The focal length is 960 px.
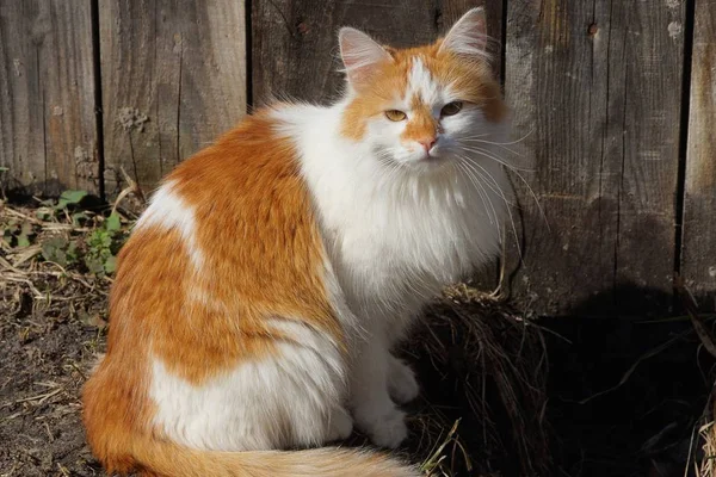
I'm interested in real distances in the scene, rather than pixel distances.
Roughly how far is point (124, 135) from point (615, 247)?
1800 mm

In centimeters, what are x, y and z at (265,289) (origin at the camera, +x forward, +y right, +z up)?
(257, -25, -14)

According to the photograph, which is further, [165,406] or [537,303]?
[537,303]

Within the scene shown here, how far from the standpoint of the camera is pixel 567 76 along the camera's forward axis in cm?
321

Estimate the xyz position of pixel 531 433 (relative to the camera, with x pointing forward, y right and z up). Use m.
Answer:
(3.37, 0.61, -0.69)

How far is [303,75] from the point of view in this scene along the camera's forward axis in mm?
3305

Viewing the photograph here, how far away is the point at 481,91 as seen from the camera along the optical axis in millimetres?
2551

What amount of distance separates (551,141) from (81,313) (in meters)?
1.71

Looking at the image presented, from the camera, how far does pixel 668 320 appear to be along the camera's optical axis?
3441mm

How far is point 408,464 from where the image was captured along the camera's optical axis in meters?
2.62

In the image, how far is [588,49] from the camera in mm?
3174

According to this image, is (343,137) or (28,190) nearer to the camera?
(343,137)

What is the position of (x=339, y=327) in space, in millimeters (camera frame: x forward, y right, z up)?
(2645, -51, -246)

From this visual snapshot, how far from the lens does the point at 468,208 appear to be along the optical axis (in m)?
2.64

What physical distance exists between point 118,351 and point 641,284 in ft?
6.13

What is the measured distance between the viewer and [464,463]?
3.07 meters

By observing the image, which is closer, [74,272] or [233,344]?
[233,344]

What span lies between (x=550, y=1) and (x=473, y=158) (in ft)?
2.91

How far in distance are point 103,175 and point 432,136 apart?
1601 millimetres

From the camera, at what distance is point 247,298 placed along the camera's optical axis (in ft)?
8.36

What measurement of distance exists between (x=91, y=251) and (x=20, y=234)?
29cm
